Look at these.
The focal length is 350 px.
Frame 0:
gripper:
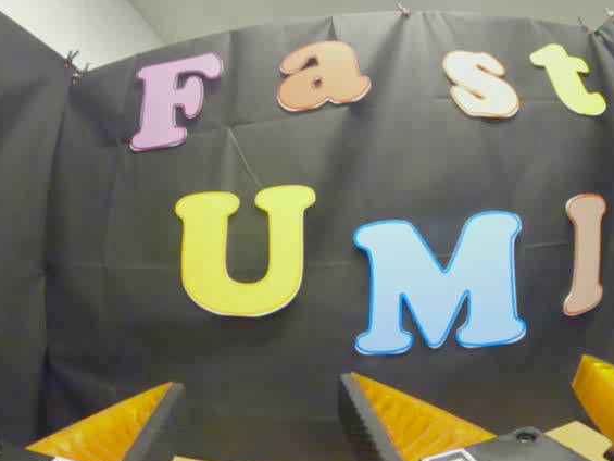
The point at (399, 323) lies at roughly 76.5 cm from the camera.
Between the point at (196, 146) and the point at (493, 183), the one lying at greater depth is the point at (196, 146).
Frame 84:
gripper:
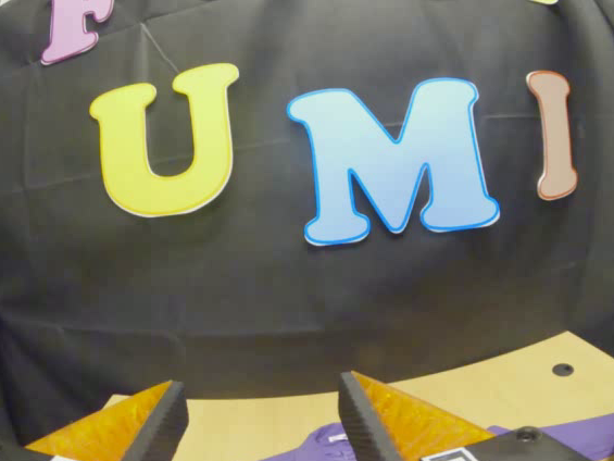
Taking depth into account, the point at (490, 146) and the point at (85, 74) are 102.5 cm apart.
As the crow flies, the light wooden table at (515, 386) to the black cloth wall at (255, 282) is 66.6 cm.
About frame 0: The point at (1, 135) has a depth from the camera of 75.6 cm.
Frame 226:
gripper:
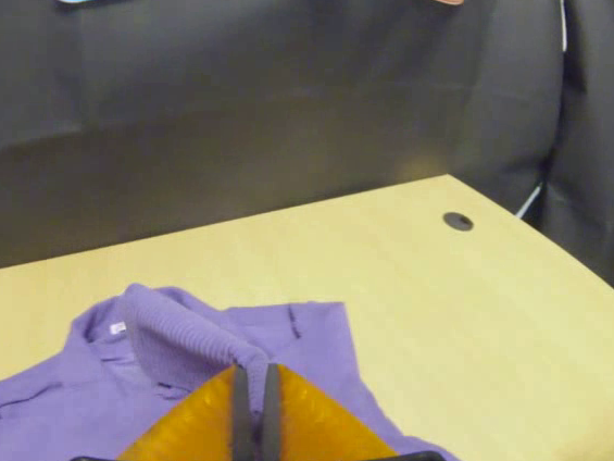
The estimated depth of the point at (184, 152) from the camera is 44.1 cm.
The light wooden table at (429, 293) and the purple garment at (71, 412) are 42.4 cm apart.
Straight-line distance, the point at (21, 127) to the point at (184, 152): 23.3 cm.
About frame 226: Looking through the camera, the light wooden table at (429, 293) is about 41.3 cm away.
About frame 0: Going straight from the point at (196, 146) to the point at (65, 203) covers 52.2 cm.
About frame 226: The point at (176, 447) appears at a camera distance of 7.5 cm.
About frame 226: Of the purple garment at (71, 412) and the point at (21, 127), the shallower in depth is the purple garment at (71, 412).
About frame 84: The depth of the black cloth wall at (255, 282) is 72.2 cm.
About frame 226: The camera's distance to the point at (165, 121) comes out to 40.2 cm.
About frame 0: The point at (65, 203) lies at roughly 97.2 cm from the camera.
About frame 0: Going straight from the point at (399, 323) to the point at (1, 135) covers 133.0 cm.
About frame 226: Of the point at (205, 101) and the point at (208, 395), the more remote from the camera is the point at (205, 101).
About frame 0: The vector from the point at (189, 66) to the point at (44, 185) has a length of 72.6 cm.
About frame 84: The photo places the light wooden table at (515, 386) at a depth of 61.1 cm.
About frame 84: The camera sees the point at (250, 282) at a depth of 72.3 cm.
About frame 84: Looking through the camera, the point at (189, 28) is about 68.9 cm away.
